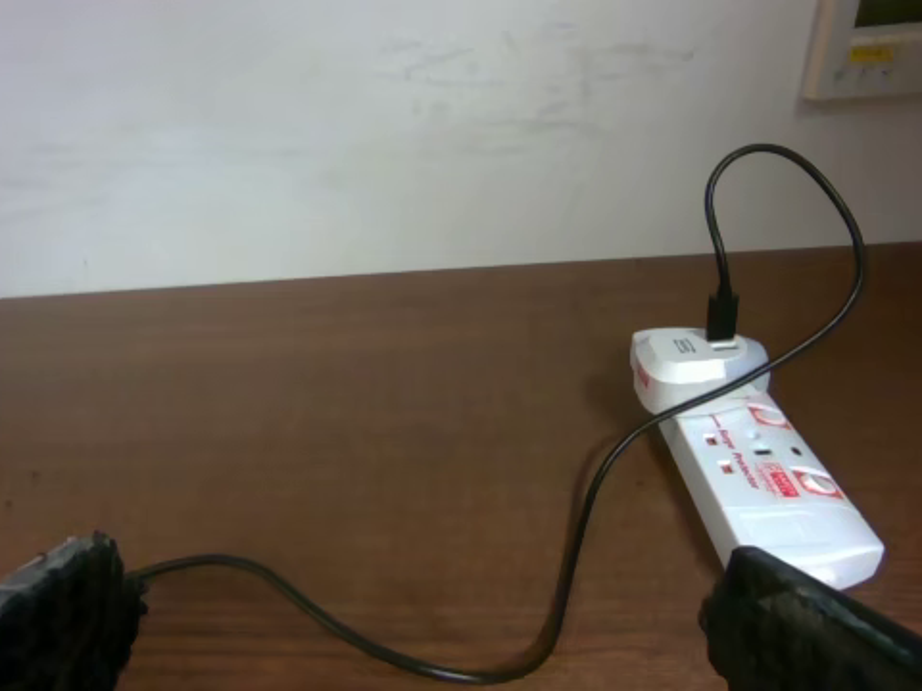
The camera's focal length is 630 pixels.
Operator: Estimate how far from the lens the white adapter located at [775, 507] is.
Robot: approximately 0.287 meters
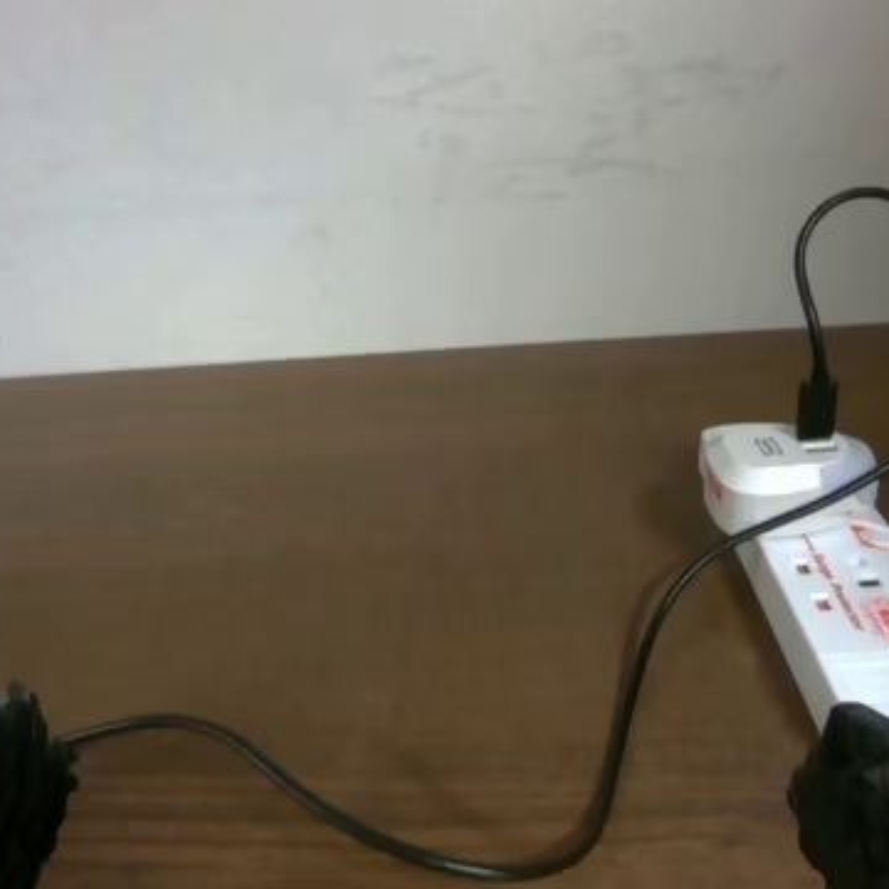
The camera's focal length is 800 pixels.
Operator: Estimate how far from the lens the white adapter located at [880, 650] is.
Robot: approximately 0.290 meters
